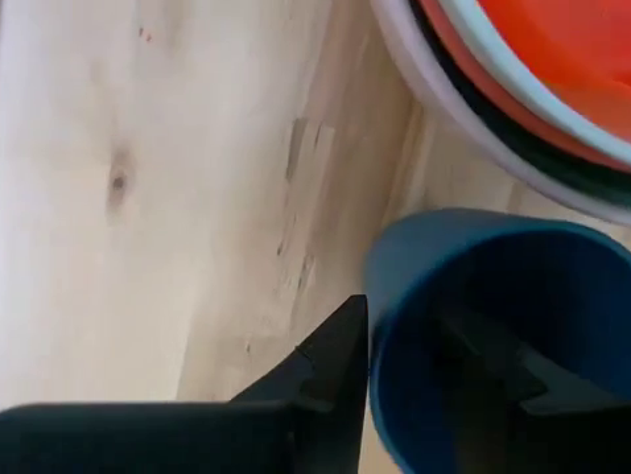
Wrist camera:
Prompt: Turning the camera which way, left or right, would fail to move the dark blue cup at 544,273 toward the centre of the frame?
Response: Left

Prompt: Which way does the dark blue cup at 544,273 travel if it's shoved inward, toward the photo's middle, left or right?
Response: Left

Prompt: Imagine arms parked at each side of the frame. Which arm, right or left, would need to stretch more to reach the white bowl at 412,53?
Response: Left

